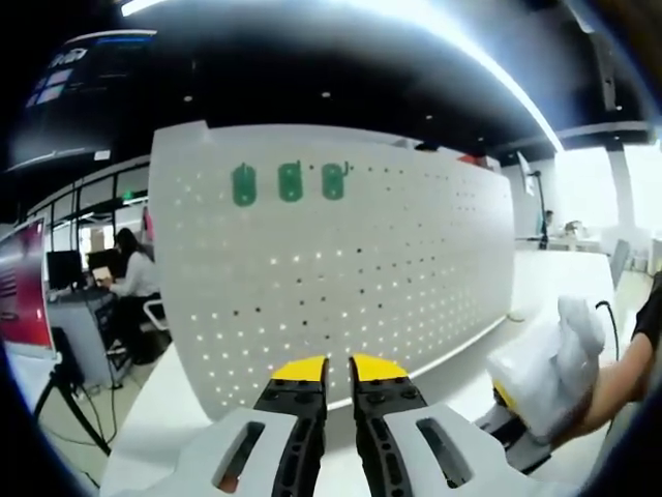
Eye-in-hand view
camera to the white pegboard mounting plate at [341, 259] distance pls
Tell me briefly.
Approximately 26 cm.

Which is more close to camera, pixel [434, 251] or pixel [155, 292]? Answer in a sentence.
Pixel [434, 251] is the nearer one.

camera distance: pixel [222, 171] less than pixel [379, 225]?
yes

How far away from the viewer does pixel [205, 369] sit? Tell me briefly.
About 21 cm from the camera.

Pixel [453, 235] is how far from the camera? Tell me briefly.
Somewhere near 33 cm.

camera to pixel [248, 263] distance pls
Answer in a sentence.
That's 22 cm.

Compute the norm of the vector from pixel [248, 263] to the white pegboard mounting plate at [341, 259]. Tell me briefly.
Just about 11 cm.

